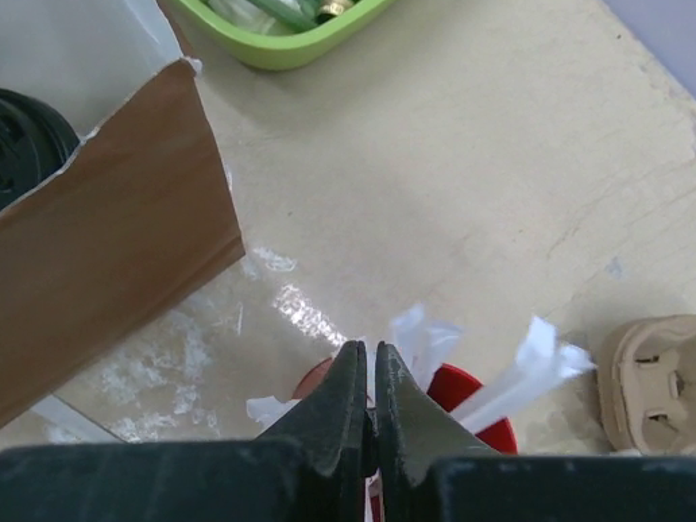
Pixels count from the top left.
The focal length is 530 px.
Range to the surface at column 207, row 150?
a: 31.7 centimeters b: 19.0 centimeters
b
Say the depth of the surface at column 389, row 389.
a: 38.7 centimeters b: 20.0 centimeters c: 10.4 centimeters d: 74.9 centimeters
c
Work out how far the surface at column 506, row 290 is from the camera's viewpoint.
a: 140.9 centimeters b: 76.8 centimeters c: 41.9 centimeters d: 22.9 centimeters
c
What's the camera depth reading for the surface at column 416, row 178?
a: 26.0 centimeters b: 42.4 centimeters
b
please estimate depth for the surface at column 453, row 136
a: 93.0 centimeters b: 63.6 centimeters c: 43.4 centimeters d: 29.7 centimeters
c
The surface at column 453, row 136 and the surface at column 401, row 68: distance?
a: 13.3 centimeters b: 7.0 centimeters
b
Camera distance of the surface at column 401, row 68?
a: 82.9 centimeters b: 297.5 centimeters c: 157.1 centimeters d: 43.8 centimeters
d
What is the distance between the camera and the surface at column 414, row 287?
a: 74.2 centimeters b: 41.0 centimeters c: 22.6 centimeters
b
